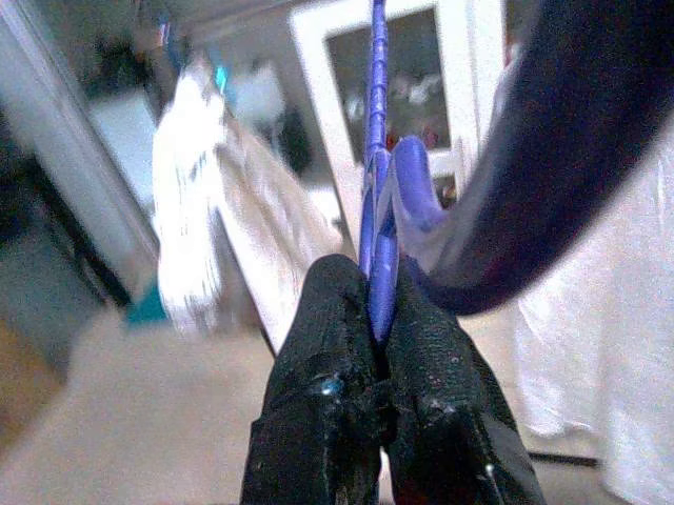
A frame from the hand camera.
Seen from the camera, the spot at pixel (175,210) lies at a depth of 18 in.
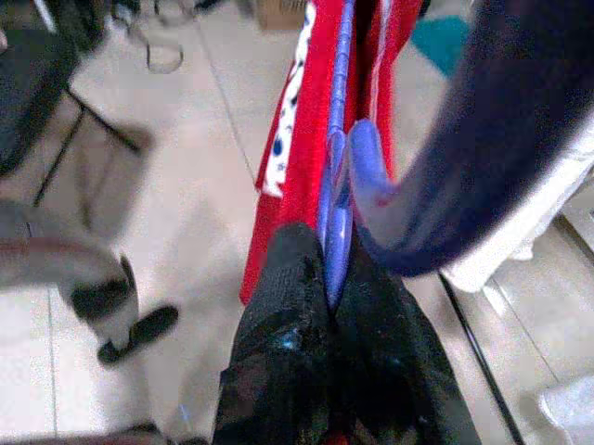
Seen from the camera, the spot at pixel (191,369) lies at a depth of 30 in.
